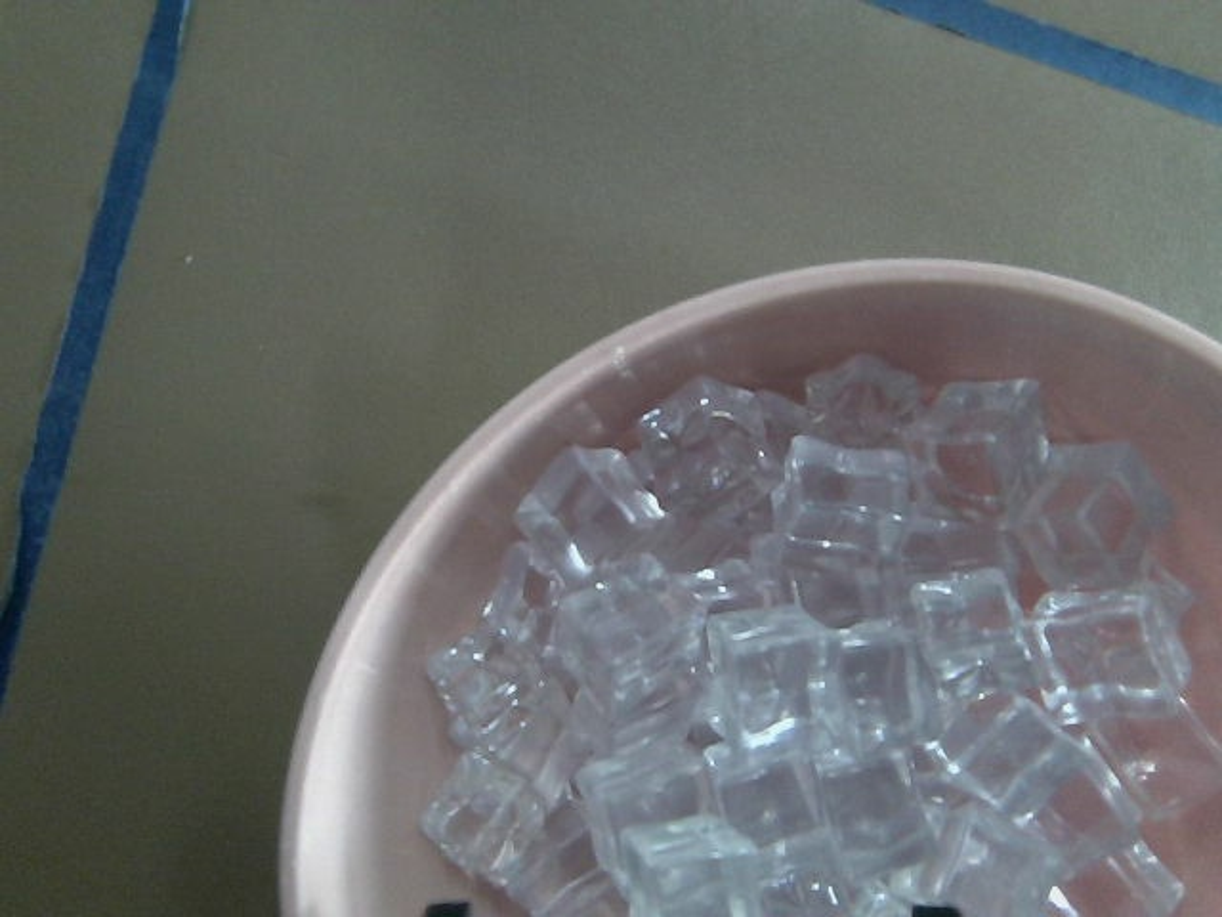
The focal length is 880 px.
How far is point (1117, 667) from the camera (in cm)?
18.5
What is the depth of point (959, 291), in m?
0.143
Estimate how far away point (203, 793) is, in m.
0.239
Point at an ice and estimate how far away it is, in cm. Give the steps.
Position in the image: (1089, 524)
Opposite edges: (1061, 587), (1128, 445)
Size in the image = √((1128 − 1061)² + (587 − 445)²) = 157 px
Actual size ≈ 3.2 cm
Distance from the camera = focal length × actual size ÷ size in the image = 880 × 3.2 ÷ 157 = 17.9 cm
